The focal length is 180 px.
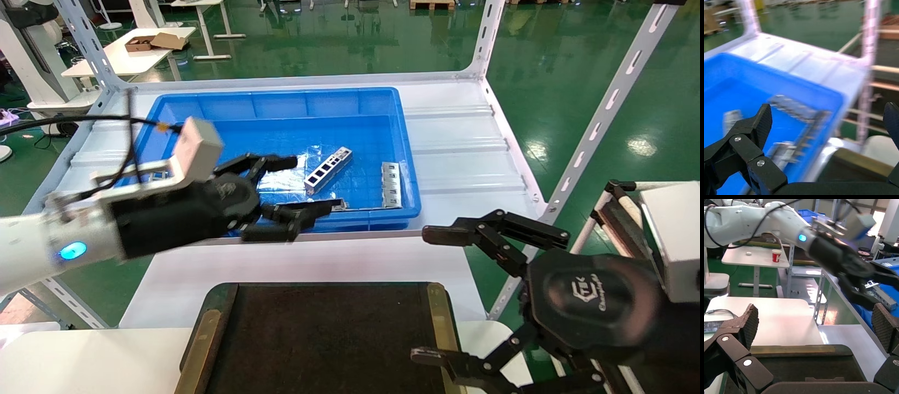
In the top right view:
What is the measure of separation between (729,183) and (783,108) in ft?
0.574

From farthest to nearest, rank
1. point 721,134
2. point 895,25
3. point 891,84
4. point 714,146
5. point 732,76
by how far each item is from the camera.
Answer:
point 895,25 → point 891,84 → point 732,76 → point 721,134 → point 714,146

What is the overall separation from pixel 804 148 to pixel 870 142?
18.11 inches

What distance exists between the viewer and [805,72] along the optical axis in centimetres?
53.7

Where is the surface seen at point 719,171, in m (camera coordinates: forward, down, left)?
(0.102, 0.041, 0.045)

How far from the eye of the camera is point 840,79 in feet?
1.642

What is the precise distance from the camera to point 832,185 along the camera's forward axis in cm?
7.1

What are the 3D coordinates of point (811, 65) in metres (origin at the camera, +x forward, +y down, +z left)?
(0.565, -0.102, -0.033)

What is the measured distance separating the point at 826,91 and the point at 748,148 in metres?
0.266

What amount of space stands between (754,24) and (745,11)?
5.2 centimetres

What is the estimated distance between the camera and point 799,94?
1.321 feet

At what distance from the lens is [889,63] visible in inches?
45.79

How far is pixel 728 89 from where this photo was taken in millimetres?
472

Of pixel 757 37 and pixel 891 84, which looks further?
pixel 891 84

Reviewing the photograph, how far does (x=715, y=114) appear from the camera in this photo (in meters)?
0.405

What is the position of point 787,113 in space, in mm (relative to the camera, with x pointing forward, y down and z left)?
(396, 35, 31)

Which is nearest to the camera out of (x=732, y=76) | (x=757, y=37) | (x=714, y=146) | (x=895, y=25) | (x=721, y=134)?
(x=714, y=146)

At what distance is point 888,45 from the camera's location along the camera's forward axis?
1.389 meters

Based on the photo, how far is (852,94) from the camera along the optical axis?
44.6 centimetres

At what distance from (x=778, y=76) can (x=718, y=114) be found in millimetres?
155

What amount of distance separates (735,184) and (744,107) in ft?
0.592

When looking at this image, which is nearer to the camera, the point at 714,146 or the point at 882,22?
the point at 714,146

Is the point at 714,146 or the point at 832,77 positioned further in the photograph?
the point at 832,77
